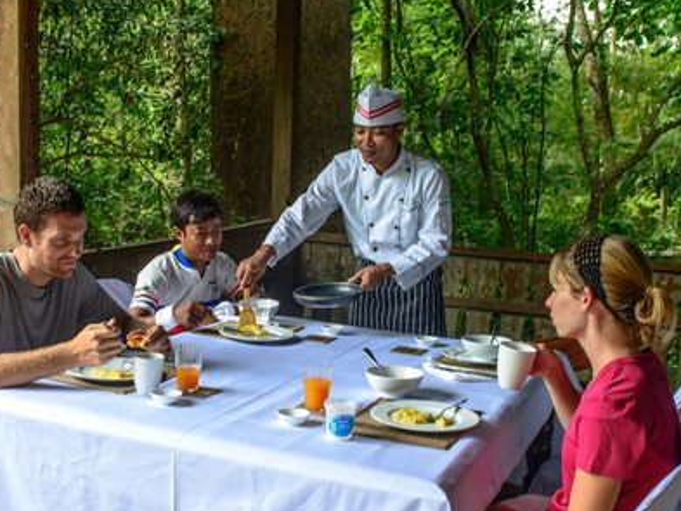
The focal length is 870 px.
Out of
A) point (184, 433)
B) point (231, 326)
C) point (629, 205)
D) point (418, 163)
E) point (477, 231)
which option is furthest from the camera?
point (629, 205)

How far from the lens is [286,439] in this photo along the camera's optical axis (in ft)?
6.27

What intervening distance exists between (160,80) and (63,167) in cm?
100

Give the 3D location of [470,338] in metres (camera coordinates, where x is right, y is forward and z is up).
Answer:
(0.42, 2.86, -0.27)

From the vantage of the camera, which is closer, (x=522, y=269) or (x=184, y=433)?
(x=184, y=433)

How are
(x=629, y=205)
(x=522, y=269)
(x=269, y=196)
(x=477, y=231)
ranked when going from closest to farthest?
1. (x=522, y=269)
2. (x=269, y=196)
3. (x=477, y=231)
4. (x=629, y=205)

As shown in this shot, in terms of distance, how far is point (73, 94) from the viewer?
20.0ft

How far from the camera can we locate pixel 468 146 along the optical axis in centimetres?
803

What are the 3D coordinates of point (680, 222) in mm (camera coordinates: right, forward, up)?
(4467, 11945, 421)

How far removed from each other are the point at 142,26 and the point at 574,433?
17.0ft

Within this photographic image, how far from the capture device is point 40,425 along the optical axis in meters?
2.03

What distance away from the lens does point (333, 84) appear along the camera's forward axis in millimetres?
6436

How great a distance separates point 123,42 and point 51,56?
67 centimetres

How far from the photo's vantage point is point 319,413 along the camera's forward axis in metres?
2.10

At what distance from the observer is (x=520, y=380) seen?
230 cm

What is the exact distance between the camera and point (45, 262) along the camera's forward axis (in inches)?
97.8

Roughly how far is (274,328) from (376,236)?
1.09 m

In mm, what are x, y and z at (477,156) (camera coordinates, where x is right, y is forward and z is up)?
(1221, 8039, 882)

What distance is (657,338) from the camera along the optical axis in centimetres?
193

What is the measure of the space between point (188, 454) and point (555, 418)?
1563 mm

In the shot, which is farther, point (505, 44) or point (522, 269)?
point (505, 44)

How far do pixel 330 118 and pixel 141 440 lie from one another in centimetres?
474

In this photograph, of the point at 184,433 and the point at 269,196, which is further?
the point at 269,196
